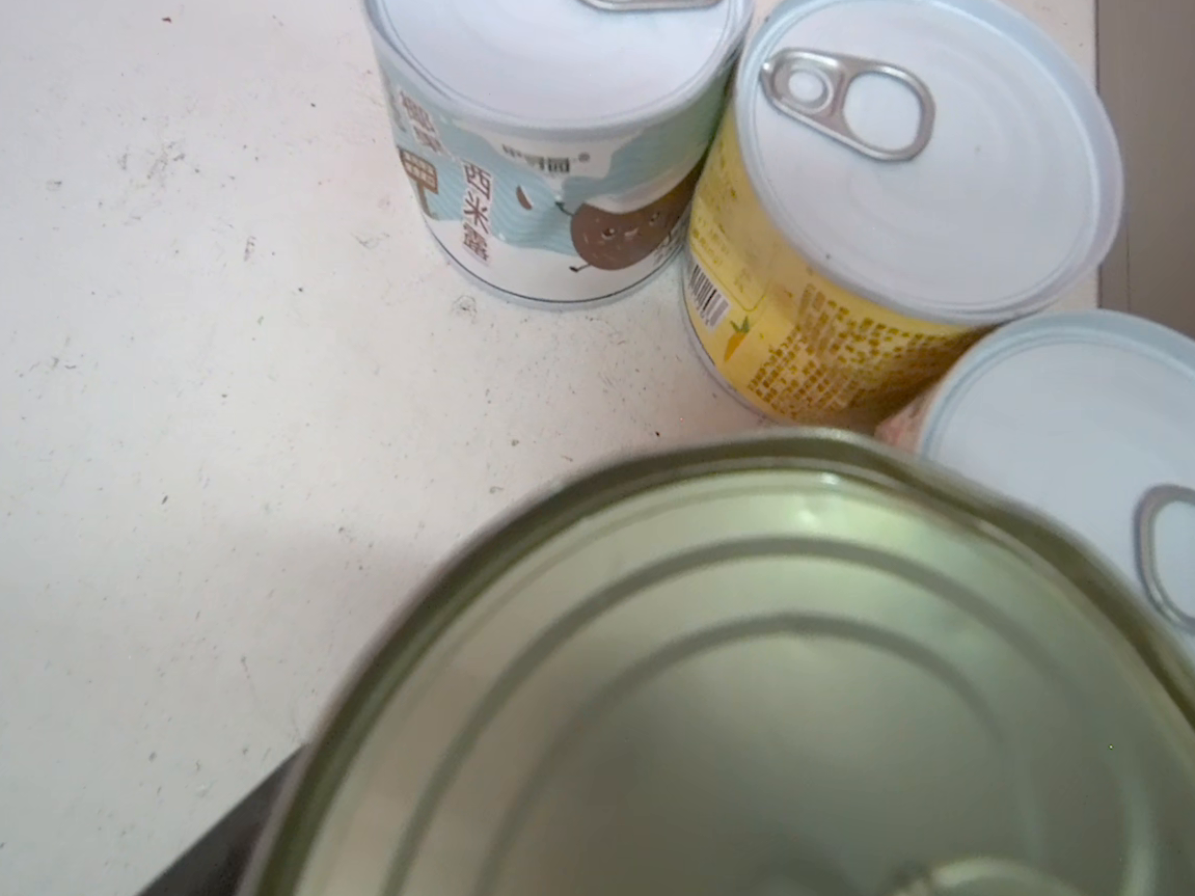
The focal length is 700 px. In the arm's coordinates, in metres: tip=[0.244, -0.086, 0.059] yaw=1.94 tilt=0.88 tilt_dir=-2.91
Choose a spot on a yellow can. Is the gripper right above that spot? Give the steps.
Yellow can: at (817, 318)
Where the gripper would land: (607, 765)
Gap right in the picture: about 0.034 m
Gap up in the picture: about 0.074 m
Picture right, in the arm's axes = (cos(yaw), sin(yaw)) = (cos(1.94), sin(1.94)) = (-0.361, 0.933)
Picture up, in the arm's axes = (-sin(yaw), cos(yaw)) = (-0.933, -0.361)
Move = gap right * picture right + gap up * picture up = 0.034 * (-0.361, 0.933) + 0.074 * (-0.933, -0.361) = (-0.081, 0.005) m
Goal = tip + move = (0.244, -0.086) + (-0.081, 0.005) = (0.163, -0.081) m
Length of the move = sqrt((-0.081)^2 + 0.005^2) = 0.081 m
Lined up (within 0.02 m)? 0.081 >= 0.02, so no
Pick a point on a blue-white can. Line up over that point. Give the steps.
Blue-white can: at (548, 210)
Where the gripper would land: (607, 765)
Gap right in the picture: about -0.019 m
Gap up in the picture: about 0.096 m
Picture right, in the arm's axes = (cos(yaw), sin(yaw)) = (cos(1.94), sin(1.94)) = (-0.361, 0.933)
Picture up, in the arm's axes = (-sin(yaw), cos(yaw)) = (-0.933, -0.361)
Move = gap right * picture right + gap up * picture up = -0.019 * (-0.361, 0.933) + 0.096 * (-0.933, -0.361) = (-0.083, -0.052) m
Goal = tip + move = (0.244, -0.086) + (-0.083, -0.052) = (0.161, -0.138) m
Length of the move = sqrt((-0.083)^2 + (-0.052)^2) = 0.098 m
Lined up already (within 0.02 m)? 0.098 >= 0.02, so no
